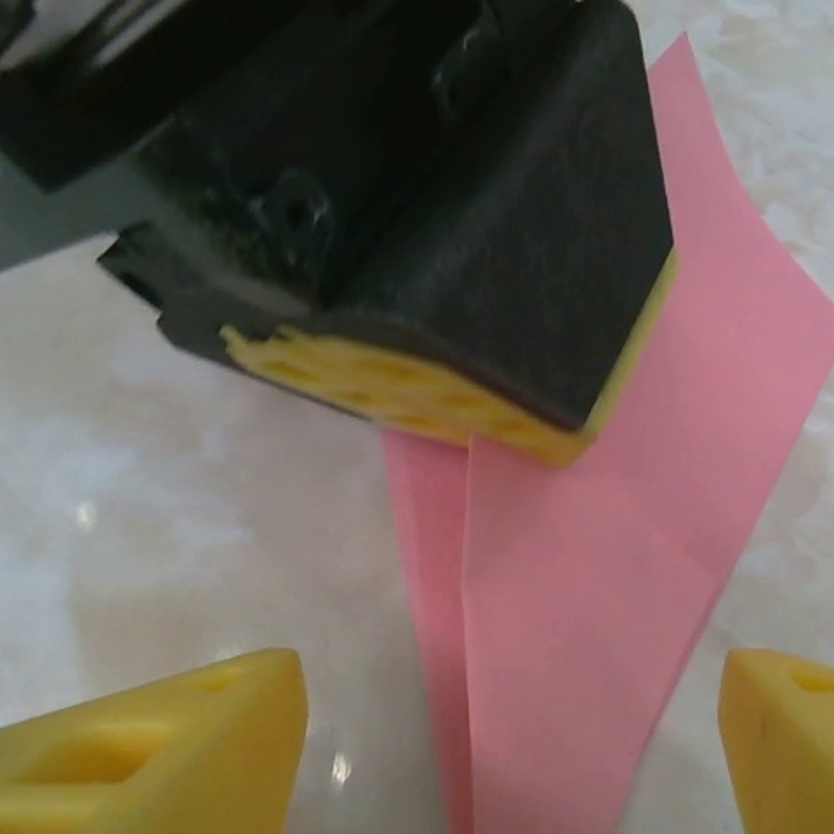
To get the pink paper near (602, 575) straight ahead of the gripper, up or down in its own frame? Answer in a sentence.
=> It's down.
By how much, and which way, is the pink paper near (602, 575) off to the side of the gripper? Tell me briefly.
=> Approximately 19 millimeters to the right.
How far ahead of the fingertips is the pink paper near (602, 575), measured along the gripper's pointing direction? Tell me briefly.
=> 51 millimeters from the fingertips.
